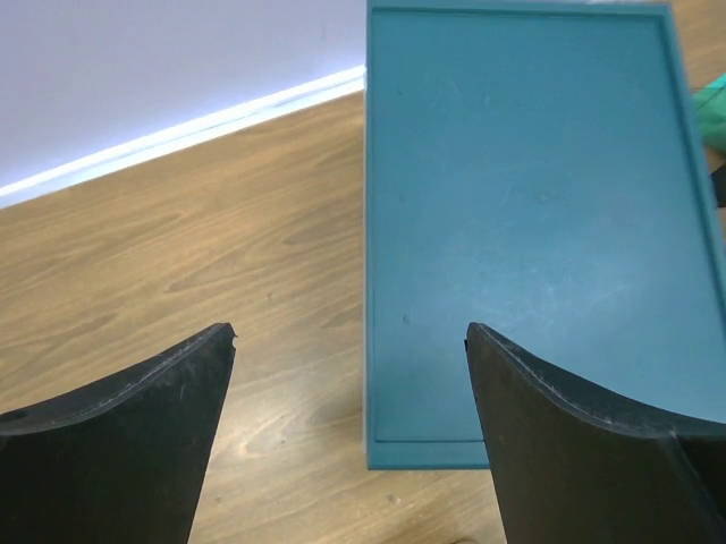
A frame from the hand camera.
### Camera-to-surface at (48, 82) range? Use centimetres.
37.3

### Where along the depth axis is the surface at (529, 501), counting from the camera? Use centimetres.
9.6

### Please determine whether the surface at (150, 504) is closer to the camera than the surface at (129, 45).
Yes.

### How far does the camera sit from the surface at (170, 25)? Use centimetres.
37.0

